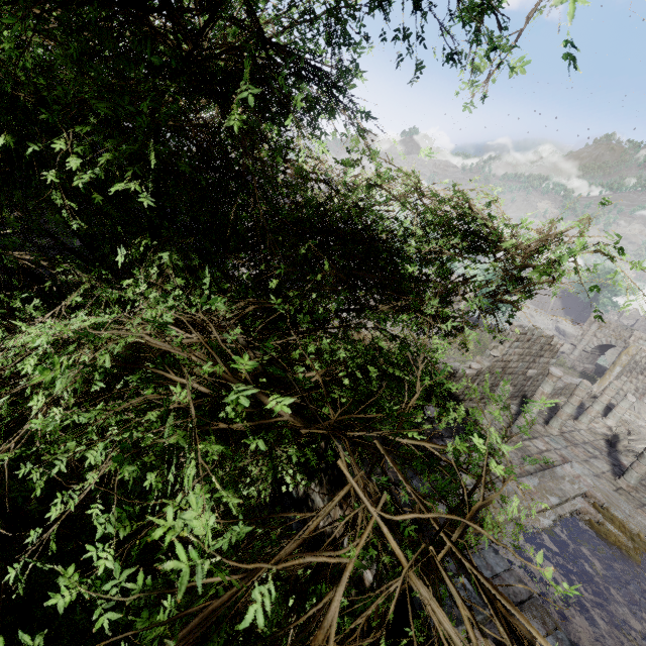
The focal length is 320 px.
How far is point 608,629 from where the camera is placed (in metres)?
9.10

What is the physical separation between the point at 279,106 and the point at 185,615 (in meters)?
2.91

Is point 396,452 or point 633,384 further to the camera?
point 633,384

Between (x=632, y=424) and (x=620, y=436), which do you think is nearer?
(x=620, y=436)

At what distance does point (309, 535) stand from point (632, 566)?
55.5 ft

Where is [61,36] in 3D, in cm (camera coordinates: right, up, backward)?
(-217, 237, -268)

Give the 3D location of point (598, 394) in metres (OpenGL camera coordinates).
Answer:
(20.22, -5.23, -23.75)

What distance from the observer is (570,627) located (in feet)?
29.0

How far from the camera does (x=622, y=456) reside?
17.8 m

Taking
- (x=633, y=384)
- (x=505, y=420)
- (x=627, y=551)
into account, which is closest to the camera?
(x=627, y=551)

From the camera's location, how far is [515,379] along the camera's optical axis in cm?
1856

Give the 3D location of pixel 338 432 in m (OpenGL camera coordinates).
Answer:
(0.08, -0.55, -1.63)

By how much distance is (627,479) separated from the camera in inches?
582

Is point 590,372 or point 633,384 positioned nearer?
point 633,384

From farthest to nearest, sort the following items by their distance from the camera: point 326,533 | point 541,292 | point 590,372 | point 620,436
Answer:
point 541,292
point 590,372
point 620,436
point 326,533

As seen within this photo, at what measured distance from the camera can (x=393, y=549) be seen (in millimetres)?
1053

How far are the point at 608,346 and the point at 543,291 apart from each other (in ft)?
145

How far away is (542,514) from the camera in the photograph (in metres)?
12.5

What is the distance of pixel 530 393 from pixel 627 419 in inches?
315

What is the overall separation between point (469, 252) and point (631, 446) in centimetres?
2237

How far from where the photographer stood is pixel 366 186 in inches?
167

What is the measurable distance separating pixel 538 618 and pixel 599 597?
3732mm

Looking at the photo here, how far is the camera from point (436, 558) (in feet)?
3.31
